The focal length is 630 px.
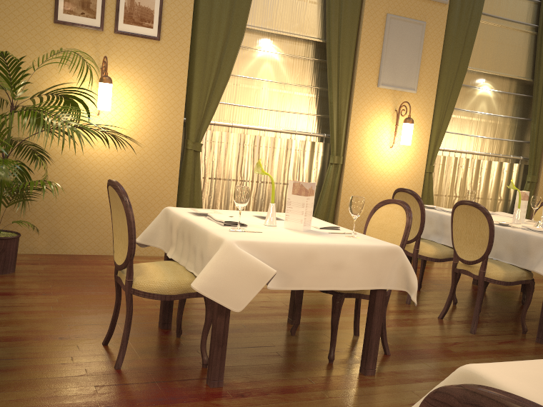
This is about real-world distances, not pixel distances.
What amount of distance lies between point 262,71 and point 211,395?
423 centimetres

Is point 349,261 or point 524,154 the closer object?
point 349,261

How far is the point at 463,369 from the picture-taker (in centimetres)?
154

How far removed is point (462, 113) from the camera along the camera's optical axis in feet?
25.4

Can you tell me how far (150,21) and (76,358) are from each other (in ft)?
11.5

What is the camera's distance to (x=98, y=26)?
5604 millimetres

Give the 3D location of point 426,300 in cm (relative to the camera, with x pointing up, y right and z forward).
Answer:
(-85, 135, 546)

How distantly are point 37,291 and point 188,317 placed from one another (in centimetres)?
113

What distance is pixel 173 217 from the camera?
374 centimetres

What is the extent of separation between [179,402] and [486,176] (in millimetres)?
6104

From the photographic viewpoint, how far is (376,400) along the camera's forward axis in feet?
10.4

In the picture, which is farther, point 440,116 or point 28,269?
point 440,116

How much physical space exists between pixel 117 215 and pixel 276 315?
1.63 meters

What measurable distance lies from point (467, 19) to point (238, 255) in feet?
17.9

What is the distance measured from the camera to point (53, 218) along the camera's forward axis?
5.67 meters

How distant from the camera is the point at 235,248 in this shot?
2.97 m

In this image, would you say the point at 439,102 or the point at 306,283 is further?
the point at 439,102

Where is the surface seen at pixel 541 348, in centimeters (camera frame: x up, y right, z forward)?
(-102, 190, 441)

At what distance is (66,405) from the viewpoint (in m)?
2.74

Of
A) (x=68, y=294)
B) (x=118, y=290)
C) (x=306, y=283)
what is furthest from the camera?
(x=68, y=294)

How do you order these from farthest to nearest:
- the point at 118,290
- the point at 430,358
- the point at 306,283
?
the point at 430,358, the point at 118,290, the point at 306,283

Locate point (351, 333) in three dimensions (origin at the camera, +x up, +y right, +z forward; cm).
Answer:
(-88, 54, 426)

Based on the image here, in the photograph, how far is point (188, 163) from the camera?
6.16 meters
